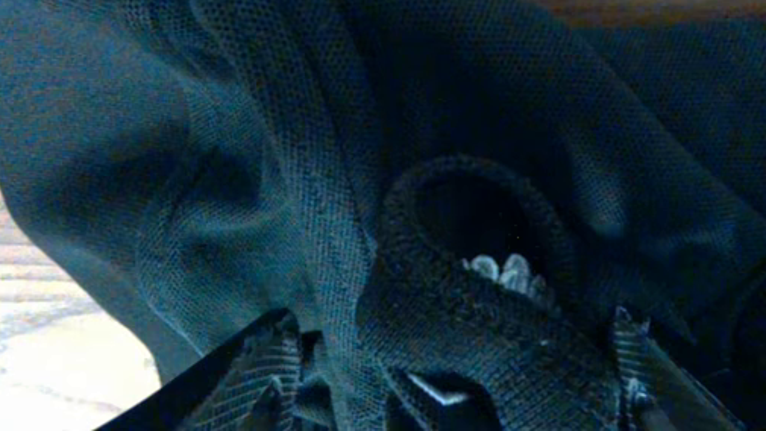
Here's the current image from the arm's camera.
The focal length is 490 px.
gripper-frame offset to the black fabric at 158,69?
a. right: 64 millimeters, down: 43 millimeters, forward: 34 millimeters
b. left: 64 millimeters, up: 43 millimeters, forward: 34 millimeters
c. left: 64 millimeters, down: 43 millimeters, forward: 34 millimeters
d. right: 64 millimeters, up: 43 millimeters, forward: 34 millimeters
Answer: b.
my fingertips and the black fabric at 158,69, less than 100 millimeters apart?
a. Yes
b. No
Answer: a.
